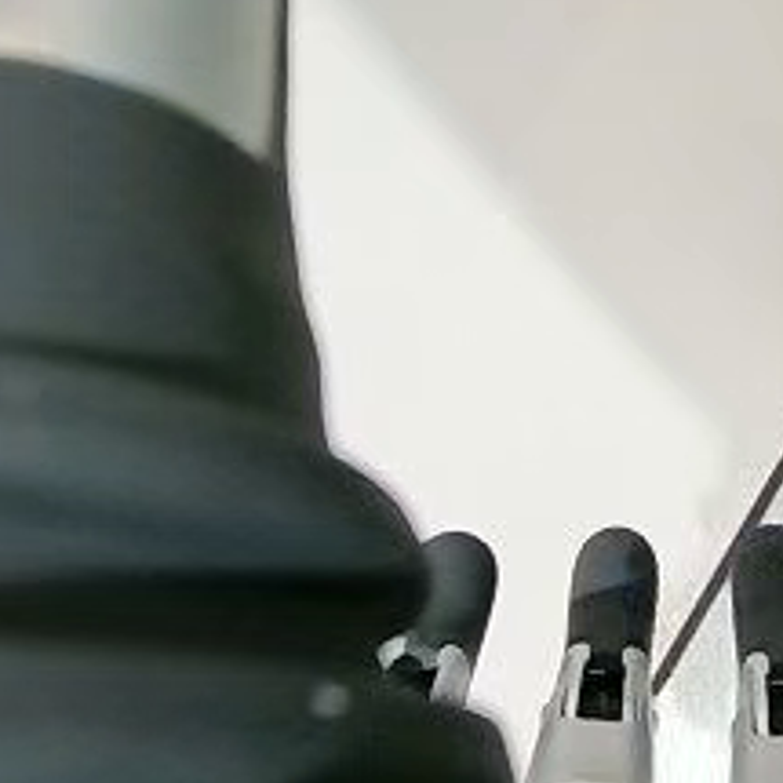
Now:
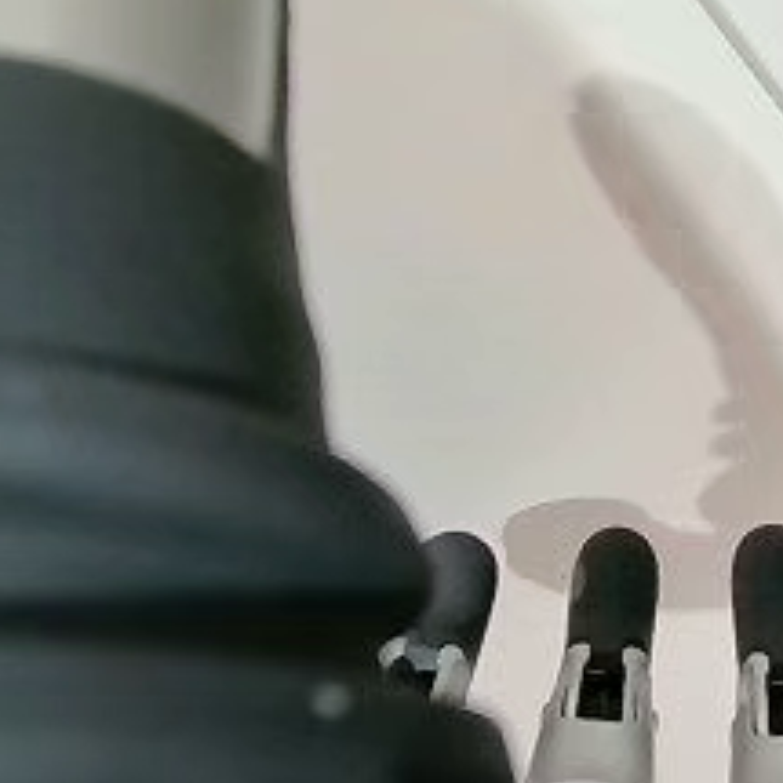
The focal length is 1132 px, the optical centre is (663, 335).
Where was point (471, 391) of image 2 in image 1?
out of view
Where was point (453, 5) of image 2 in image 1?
out of view
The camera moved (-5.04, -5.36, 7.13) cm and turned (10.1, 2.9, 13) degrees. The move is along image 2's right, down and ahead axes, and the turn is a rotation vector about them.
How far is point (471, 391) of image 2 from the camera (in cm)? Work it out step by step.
Match in image 1: out of view, so can't triangulate
Depth ≈ 19.0 cm
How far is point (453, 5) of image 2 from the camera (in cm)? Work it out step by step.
Match in image 1: out of view, so can't triangulate
Depth ≈ 16.8 cm
